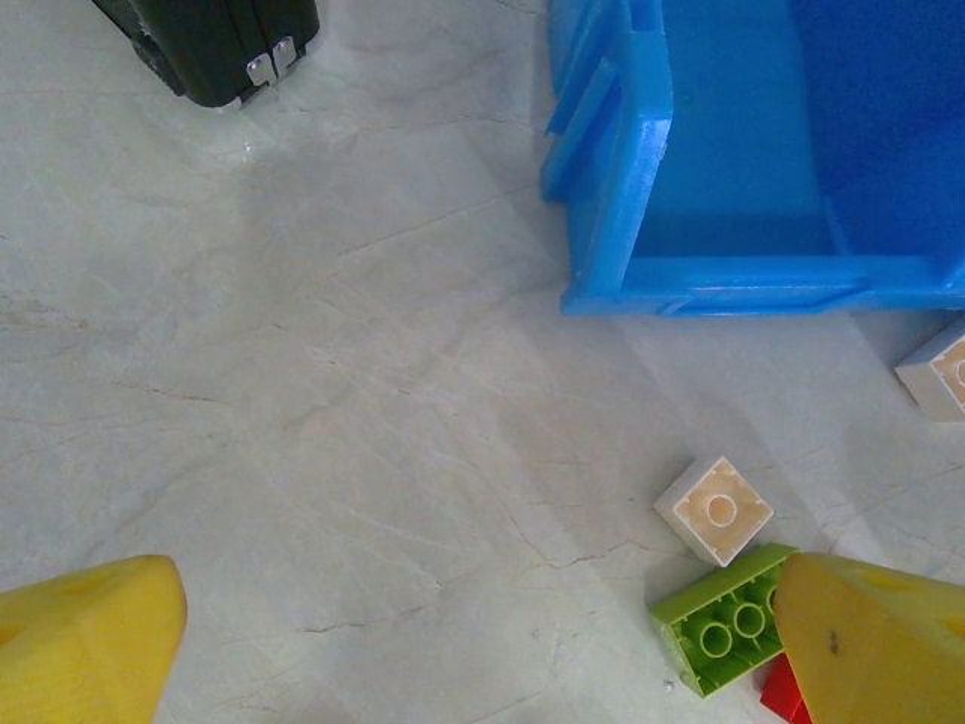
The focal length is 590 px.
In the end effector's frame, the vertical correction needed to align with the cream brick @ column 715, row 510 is 3 inches down.
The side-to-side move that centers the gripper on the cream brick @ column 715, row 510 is 4 inches to the right.
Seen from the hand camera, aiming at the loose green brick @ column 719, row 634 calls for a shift down.
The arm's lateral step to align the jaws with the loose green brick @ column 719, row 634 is 4 inches to the right.
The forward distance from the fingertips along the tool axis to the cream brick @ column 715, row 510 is 5 inches.
